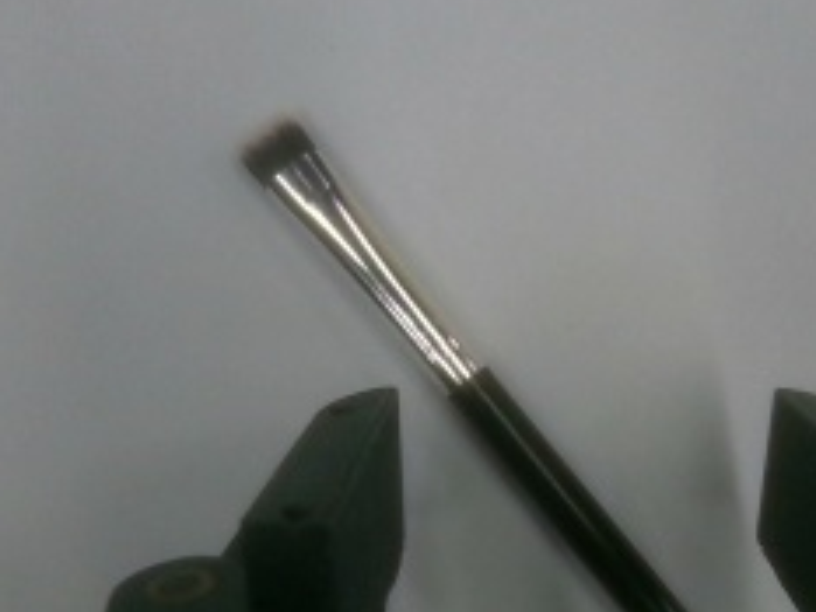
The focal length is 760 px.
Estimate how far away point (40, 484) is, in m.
0.116
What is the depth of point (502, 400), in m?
0.120
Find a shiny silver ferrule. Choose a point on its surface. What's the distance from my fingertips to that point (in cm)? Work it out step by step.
Where the fingertips would meet: at (573, 435), depth: about 11.2 cm
Shiny silver ferrule: at (299, 180), depth: about 11.9 cm
Ahead = object depth - fingertip depth = 11.9 - 11.2 = 0.7 cm
Right of the fingertips: about -4.2 cm
Down from the fingertips: about -3.9 cm
Total distance = sqrt(ahead^2 + right^2 + down^2) = sqrt(0.7^2 + (-4.2)^2 + (-3.9)^2) = 5.8 cm
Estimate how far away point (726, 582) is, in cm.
12.3
